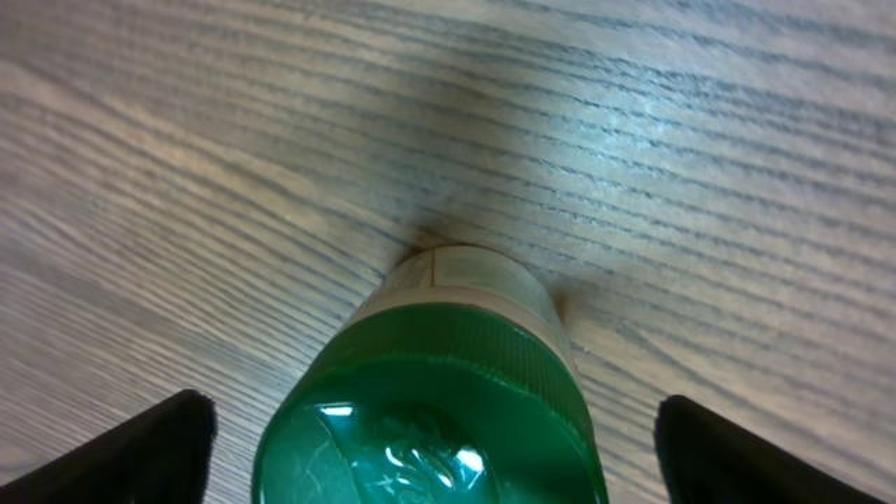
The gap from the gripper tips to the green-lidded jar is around 2 cm.
